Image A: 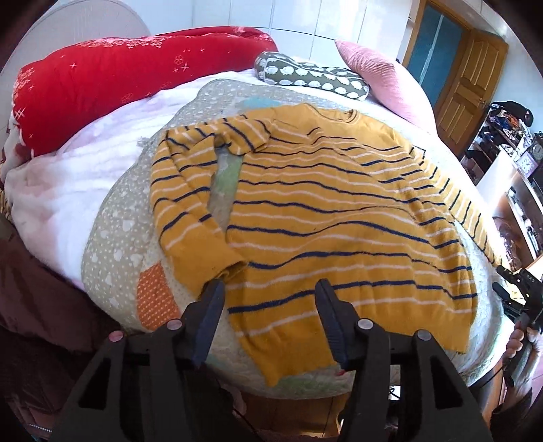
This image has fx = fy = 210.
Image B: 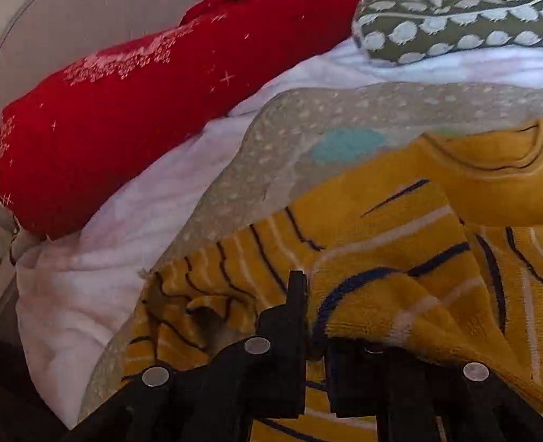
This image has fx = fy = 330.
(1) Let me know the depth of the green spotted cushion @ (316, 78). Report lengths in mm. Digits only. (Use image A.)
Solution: 557
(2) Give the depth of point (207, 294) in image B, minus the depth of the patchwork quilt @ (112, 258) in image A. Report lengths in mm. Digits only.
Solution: 116
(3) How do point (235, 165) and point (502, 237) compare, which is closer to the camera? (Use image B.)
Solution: point (502, 237)
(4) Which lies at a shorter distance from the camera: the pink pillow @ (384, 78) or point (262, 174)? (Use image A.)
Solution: point (262, 174)
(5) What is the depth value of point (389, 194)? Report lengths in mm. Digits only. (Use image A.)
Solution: 290
